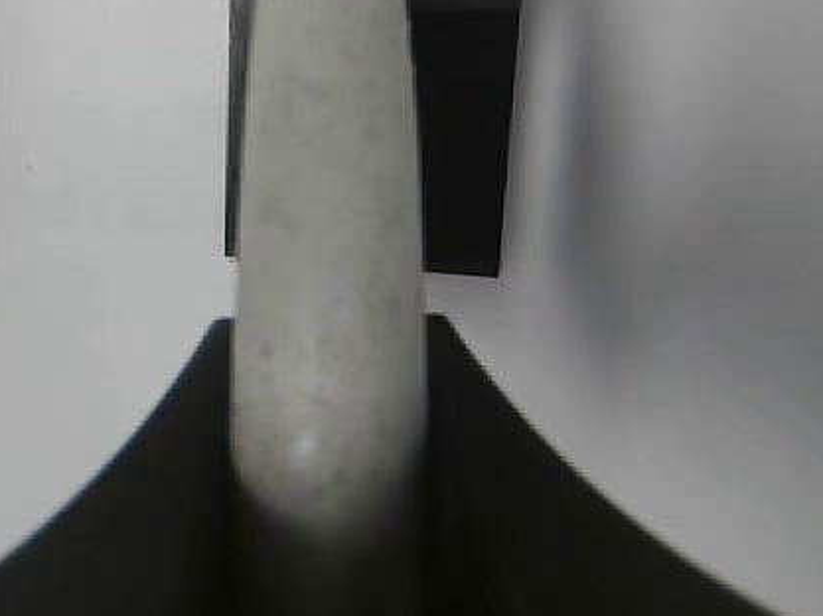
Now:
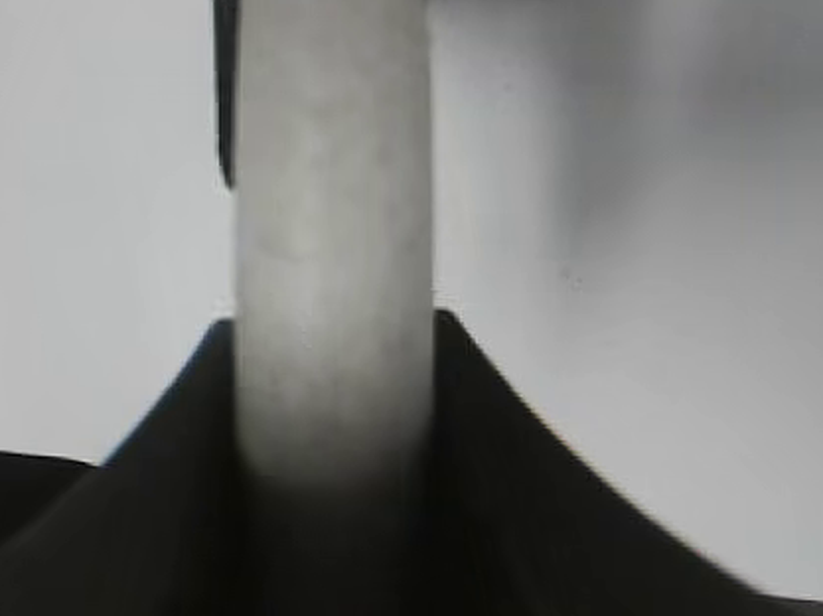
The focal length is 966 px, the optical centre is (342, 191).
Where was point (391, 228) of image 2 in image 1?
moved
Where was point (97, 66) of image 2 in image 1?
[114, 327]
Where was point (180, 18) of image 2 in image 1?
[187, 289]
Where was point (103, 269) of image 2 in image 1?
hidden
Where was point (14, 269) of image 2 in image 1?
[19, 510]
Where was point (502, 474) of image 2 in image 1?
on the gripper
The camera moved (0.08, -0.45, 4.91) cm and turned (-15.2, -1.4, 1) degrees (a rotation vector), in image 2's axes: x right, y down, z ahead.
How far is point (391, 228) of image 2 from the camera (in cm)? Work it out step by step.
Same point in image 1: it moved, so can't triangulate
Depth by eye: about 9.3 cm
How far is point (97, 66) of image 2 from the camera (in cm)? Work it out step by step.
Same point in image 1: (114, 327)
Lens distortion: small
With the camera's turn undone = (114, 327) rotated by (15.2, 1.4, -1) degrees = (140, 73)
Disparity in x = 140 - 97 = 43 px
Pixels from centre = 140 - 342 = -202 px
Depth = (focal length * move right - pixels from centre * move ahead) / disparity = (966 * 0.08 - (-202) * 4.91) / 43 = (77.28 - (-991.82)) / 43 = 1069.1 / 43 = 24.9 cm
